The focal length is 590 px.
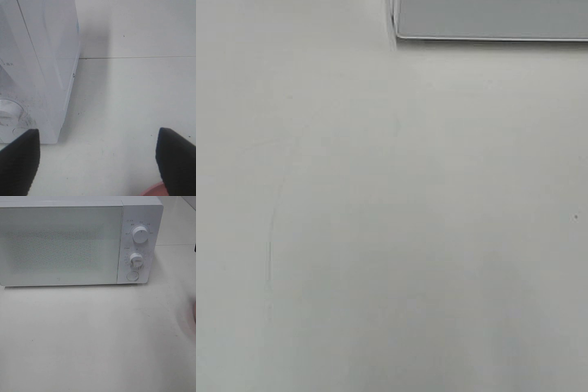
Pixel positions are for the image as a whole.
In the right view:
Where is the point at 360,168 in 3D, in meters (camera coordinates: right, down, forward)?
(-0.025, -0.021, 0.450)

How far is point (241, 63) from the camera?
51.3cm

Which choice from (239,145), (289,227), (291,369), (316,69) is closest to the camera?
(291,369)

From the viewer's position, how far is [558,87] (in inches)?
20.21

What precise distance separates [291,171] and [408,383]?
0.176m

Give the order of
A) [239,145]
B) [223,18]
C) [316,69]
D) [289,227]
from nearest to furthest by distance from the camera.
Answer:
[289,227] < [239,145] < [316,69] < [223,18]

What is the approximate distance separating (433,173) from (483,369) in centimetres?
15.1

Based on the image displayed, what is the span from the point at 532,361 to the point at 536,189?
0.132 m

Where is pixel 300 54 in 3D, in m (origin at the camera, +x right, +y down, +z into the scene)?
(-0.083, -0.128, 0.525)

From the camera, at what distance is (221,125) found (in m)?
0.469

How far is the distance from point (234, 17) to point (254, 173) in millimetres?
192

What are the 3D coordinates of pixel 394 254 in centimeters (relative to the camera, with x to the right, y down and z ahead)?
(0.2, 4.0, 40.8)

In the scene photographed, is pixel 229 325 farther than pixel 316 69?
No

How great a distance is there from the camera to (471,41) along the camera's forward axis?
1.787 feet

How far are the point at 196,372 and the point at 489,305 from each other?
0.598 ft

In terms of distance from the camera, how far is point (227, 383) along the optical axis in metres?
0.353

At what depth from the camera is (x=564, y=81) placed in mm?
518

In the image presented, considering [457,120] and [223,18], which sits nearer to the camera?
[457,120]

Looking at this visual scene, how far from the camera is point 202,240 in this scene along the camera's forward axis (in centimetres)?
40.8

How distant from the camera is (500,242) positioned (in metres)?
0.417

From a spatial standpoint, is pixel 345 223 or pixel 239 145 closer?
pixel 345 223

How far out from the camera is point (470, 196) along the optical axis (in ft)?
1.440

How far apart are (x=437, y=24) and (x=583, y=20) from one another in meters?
0.133
